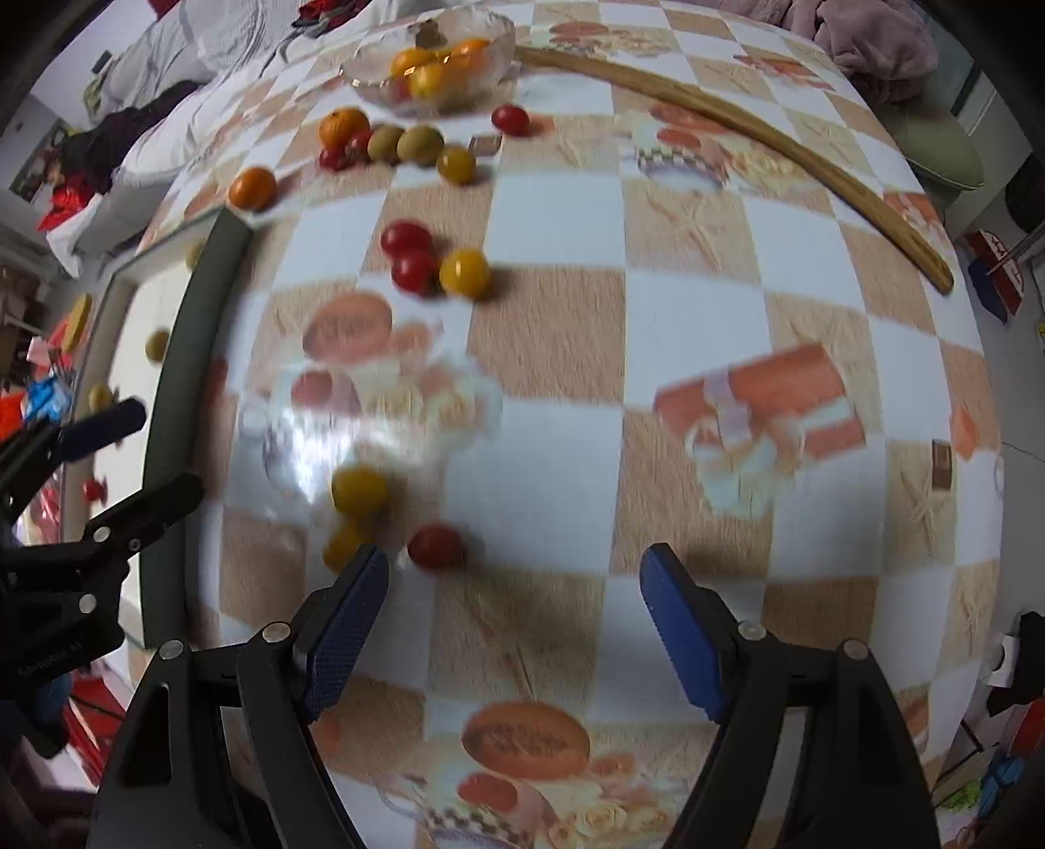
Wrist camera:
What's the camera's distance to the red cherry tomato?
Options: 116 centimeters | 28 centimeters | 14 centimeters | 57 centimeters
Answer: 14 centimeters
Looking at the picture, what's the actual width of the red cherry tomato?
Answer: 2 centimeters
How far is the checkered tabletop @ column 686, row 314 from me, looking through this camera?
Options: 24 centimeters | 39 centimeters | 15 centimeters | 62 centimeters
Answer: 15 centimeters
